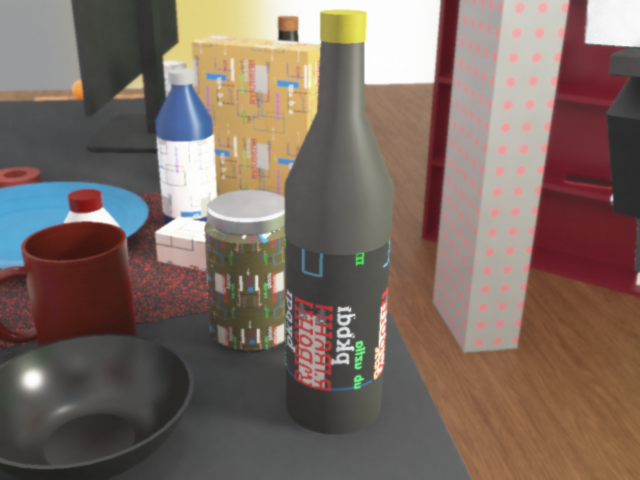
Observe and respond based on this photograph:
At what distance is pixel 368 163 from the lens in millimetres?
464

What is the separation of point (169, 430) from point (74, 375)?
0.426 ft

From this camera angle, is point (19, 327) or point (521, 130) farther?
point (521, 130)

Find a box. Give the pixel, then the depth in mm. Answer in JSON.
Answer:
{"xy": [256, 106], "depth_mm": 901}

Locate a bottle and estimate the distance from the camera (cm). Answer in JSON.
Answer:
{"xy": [337, 246], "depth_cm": 47.1}

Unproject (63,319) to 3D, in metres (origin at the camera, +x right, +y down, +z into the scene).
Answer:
(-0.210, 0.065, 0.580)

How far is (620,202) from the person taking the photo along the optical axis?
0.21m

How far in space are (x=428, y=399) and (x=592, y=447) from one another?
127.1cm

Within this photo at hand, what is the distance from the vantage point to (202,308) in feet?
2.31

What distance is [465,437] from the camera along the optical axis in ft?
5.55

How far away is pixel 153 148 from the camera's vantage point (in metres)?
1.16

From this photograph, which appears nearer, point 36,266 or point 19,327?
point 36,266

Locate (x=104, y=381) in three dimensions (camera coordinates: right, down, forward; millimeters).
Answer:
(-171, 112, 564)

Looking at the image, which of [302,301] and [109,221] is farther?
[109,221]

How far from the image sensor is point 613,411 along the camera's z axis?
1.79m

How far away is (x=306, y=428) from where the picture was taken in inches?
21.28

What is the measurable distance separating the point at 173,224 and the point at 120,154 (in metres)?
0.41

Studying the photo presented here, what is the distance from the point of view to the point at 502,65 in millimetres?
1689

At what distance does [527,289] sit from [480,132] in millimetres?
774
